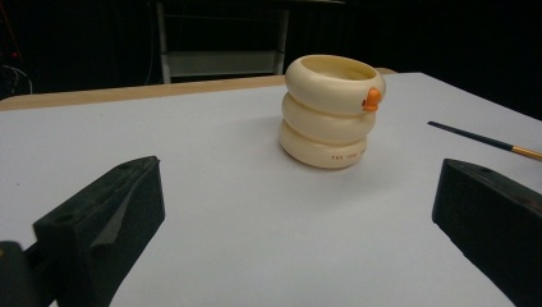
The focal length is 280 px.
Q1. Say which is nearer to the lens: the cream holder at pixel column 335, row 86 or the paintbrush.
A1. The cream holder is closer to the camera.

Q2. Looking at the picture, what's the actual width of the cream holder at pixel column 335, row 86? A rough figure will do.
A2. I'd estimate 93 mm.

